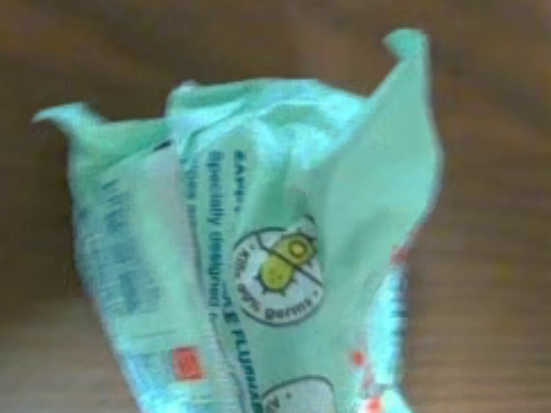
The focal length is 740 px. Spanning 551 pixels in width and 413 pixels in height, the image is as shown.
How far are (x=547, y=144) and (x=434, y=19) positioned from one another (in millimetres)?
42

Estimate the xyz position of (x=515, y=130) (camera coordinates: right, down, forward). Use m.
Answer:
(0.055, -0.017, 0.173)

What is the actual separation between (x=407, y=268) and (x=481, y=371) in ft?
0.106

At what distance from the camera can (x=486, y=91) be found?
6.64 inches

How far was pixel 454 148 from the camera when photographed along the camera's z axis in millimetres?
165

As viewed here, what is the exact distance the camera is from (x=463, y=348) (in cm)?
16.6

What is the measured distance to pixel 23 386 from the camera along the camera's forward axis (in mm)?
123

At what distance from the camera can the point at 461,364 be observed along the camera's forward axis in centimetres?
16.6

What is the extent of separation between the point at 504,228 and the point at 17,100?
10.9 cm

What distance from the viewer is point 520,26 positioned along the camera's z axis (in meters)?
0.173

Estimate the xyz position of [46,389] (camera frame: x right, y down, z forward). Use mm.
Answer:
(-40, 32, 124)

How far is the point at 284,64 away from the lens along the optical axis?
0.479ft

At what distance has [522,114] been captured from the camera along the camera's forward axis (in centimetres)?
17.4

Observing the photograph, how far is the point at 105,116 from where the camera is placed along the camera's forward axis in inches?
5.11

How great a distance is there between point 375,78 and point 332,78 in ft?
0.034

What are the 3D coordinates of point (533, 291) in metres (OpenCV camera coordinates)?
(0.061, 0.020, 0.175)

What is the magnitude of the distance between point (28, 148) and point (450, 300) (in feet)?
0.312
